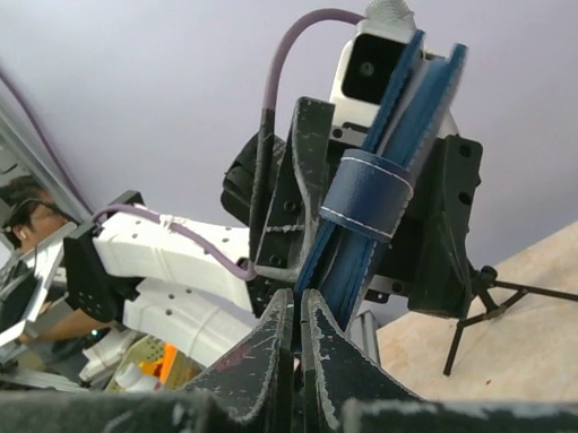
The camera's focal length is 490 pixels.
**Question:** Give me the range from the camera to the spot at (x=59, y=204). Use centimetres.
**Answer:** 80.4 cm

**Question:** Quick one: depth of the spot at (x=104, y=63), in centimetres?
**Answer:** 73.1 cm

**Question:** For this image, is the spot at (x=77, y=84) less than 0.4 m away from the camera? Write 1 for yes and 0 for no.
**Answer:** 0

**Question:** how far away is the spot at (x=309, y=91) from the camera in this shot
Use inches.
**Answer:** 28.4 in

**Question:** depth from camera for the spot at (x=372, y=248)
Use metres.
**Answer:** 0.148 m

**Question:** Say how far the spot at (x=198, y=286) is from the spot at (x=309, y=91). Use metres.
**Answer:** 0.380 m

